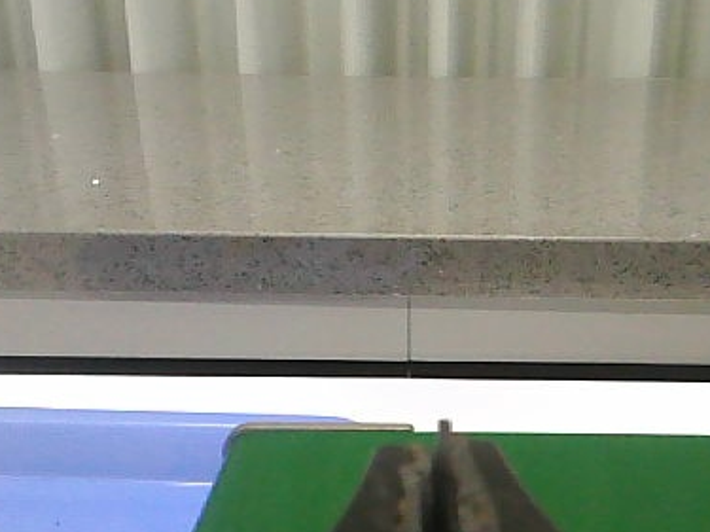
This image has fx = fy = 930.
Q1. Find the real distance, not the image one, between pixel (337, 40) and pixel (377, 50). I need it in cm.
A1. It's about 5 cm.

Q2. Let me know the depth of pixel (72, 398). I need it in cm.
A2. 59 cm.

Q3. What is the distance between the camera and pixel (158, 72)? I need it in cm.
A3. Estimated at 112 cm.

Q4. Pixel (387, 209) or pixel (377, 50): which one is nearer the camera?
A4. pixel (387, 209)

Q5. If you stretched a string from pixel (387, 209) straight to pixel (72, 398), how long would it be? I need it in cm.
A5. About 23 cm.

